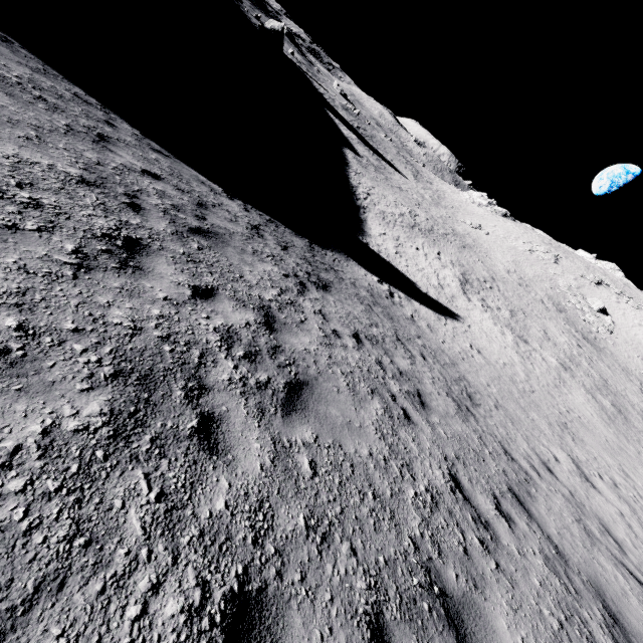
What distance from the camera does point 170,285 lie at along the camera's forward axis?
405 centimetres

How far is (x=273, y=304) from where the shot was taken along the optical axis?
5.92 m

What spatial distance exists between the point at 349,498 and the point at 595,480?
1230 centimetres

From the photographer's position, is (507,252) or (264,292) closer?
(264,292)

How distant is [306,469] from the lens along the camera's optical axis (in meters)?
3.10

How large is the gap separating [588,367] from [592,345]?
11859 millimetres

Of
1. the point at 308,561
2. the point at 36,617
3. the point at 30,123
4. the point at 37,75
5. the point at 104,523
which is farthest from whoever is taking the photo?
the point at 37,75

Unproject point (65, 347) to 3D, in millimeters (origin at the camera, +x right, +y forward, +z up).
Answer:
(-1911, 2402, -191)

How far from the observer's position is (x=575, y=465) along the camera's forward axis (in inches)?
434

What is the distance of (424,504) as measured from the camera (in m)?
3.99

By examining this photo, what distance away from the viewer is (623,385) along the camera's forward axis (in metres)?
28.2

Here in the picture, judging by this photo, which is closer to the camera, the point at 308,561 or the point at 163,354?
the point at 308,561

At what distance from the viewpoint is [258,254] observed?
25.9ft

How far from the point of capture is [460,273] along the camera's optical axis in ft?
99.9

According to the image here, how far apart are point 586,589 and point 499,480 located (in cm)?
176

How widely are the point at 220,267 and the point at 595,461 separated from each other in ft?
51.1

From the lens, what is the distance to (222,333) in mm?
4027

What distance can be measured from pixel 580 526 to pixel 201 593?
339 inches

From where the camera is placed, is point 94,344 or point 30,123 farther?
point 30,123

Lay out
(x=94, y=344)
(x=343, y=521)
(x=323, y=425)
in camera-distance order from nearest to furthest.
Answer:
(x=94, y=344)
(x=343, y=521)
(x=323, y=425)

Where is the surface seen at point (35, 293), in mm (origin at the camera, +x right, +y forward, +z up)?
(-2303, 2590, 223)

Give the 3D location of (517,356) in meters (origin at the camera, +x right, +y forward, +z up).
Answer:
(12.78, 20.92, -2.26)

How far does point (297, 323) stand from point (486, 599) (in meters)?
4.46
